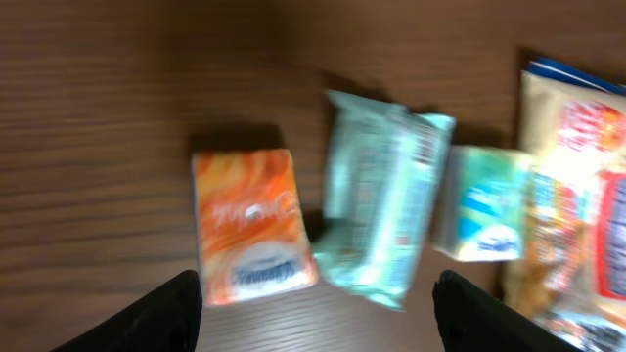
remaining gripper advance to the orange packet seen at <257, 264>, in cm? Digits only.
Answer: 4.9
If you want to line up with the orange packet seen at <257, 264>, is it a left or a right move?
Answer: left
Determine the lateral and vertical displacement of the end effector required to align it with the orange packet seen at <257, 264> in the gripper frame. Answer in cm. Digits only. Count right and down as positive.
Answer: (-2.7, 3.4)
